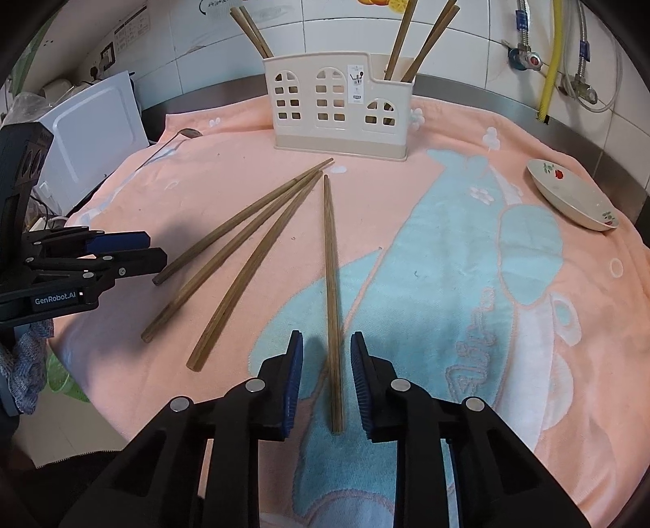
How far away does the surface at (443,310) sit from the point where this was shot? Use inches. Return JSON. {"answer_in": 5.7}
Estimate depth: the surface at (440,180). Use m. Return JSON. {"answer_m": 0.256}
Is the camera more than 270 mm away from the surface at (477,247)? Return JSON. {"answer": false}
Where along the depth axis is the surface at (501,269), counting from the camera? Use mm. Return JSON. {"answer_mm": 162}
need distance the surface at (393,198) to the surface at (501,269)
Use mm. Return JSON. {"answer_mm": 122}
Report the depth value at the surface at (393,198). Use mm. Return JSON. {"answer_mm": 229}
